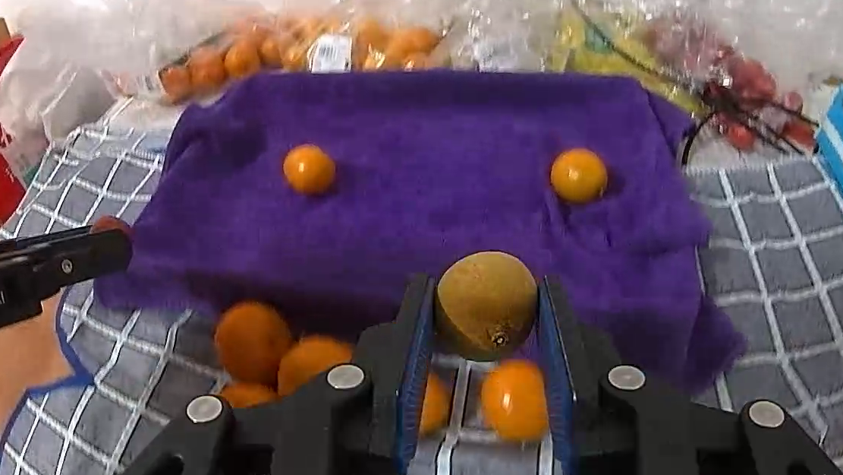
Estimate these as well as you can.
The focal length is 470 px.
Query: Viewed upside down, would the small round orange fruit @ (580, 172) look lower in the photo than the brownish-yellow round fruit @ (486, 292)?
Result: Yes.
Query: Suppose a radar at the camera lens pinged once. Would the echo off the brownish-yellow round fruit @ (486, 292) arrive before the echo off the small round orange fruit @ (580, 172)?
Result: Yes.
